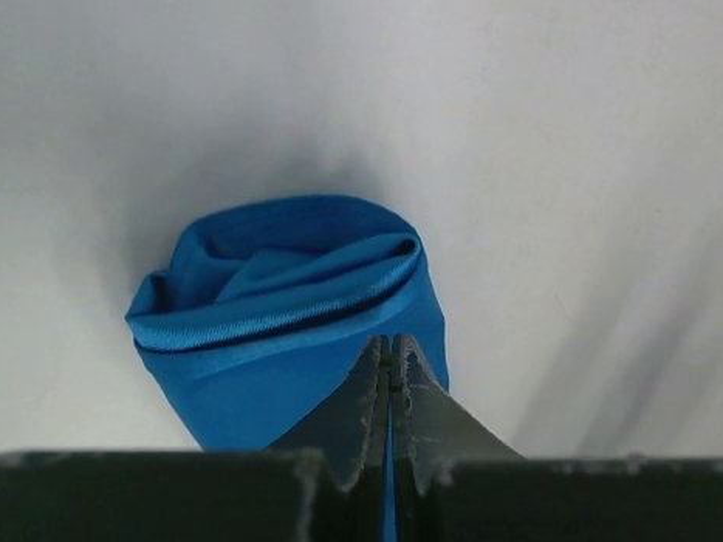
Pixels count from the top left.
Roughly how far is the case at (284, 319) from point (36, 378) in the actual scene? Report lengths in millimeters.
77
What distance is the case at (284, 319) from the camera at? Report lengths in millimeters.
157
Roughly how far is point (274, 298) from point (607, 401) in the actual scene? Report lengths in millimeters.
210
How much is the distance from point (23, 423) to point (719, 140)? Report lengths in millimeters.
267
